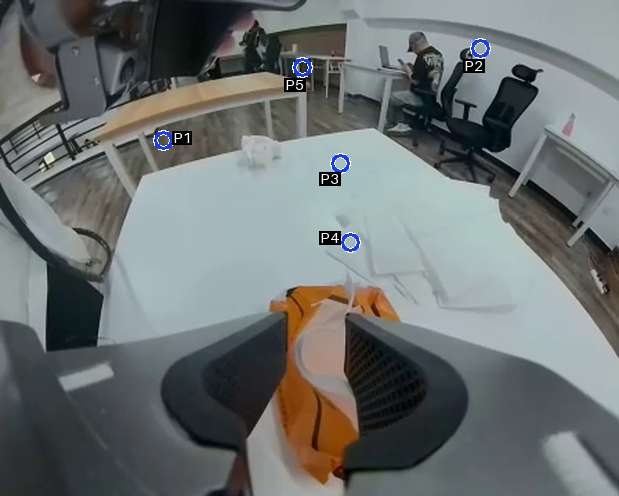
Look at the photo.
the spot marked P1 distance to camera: 84 in
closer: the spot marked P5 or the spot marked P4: The spot marked P4
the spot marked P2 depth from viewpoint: 41 in
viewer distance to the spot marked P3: 15 in
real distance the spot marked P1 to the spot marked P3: 113 in
